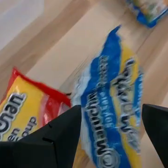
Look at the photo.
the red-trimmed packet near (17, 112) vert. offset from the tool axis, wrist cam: Down: 1.7 centimeters.
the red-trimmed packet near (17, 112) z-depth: 14.2 centimeters.
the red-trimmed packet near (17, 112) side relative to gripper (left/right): Left.
